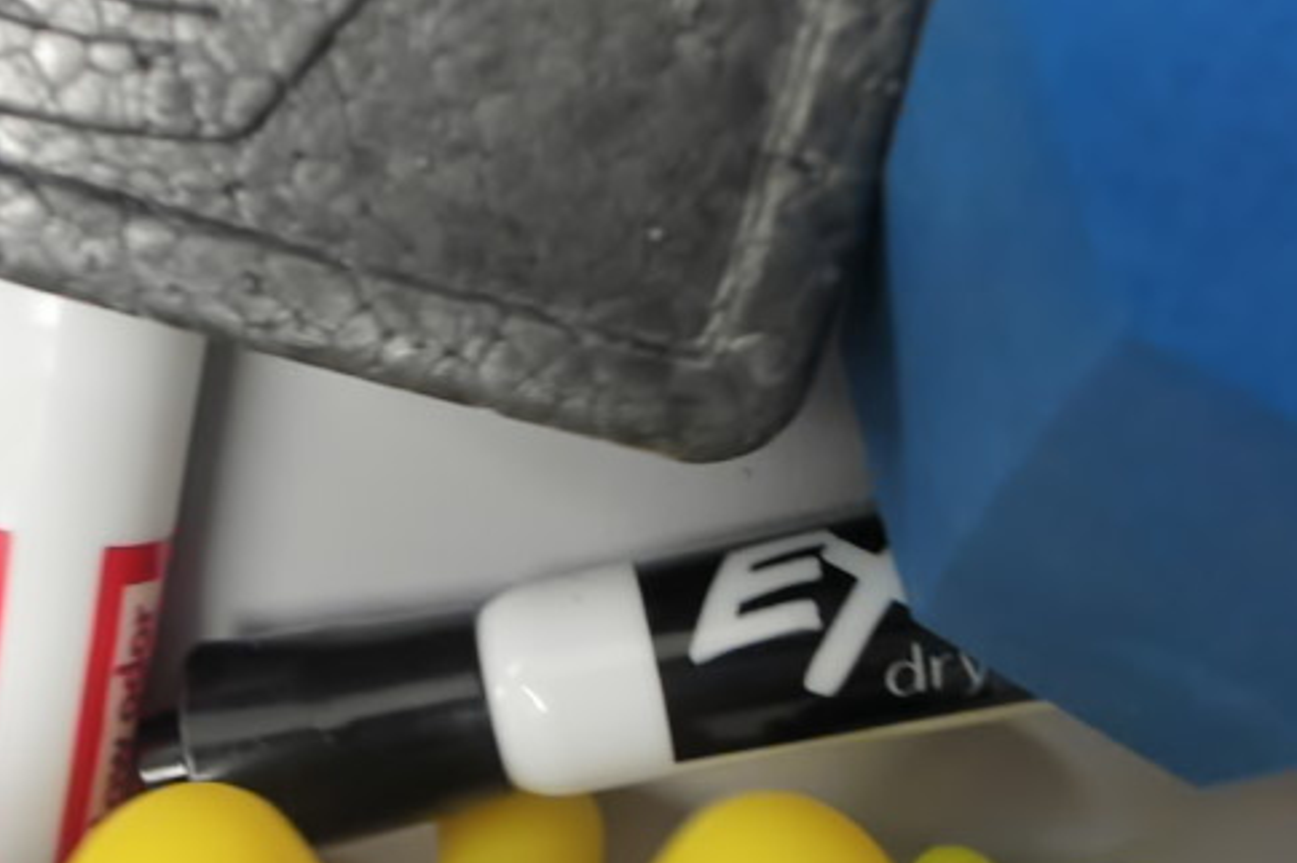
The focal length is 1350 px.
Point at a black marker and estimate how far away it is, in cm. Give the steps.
Pixel: (615, 674)
Opposite edges: (554, 579), (595, 789)
Apparent span = √((595 − 554)² + (789 − 579)²) = 214 px
Physical span ≈ 1.6 cm
Depth = focal length × physical span / apparent span = 1350 × 1.6 / 214 = 10.1 cm
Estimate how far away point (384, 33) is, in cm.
7.9
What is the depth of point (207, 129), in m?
0.080
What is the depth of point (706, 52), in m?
0.078
